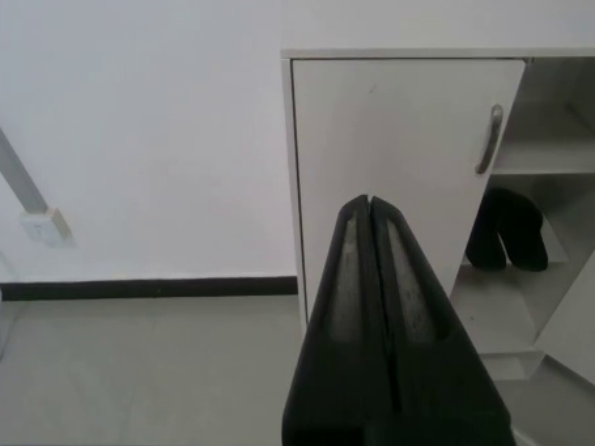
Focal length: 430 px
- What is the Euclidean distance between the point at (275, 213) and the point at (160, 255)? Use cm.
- roughly 32.3 centimeters
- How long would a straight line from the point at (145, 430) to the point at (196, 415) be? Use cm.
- roughly 11.0 centimeters
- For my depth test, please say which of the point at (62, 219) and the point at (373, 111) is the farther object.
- the point at (62, 219)
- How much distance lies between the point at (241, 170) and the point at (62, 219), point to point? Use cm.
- roughly 43.7 centimeters
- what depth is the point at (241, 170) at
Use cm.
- roughly 90.8 centimeters
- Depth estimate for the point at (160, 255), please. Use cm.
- roughly 109.4 centimeters
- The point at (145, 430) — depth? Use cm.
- roughly 95.8 centimeters
